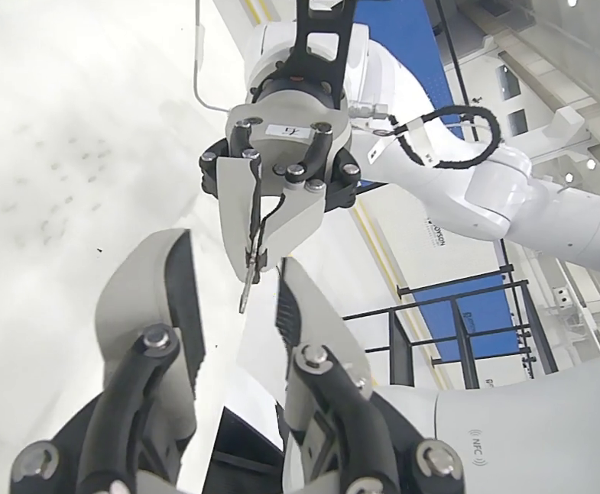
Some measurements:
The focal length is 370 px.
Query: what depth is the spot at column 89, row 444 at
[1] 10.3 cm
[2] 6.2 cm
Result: 2
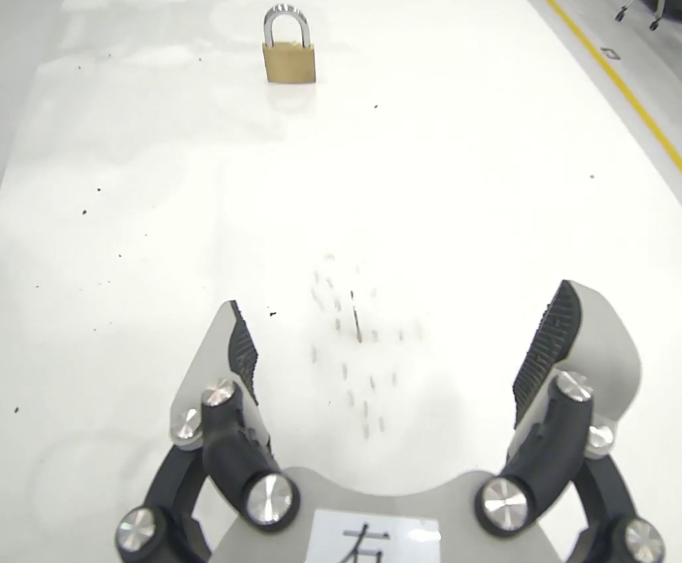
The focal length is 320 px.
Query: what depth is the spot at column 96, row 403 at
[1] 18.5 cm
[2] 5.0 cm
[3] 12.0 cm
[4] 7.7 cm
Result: 1
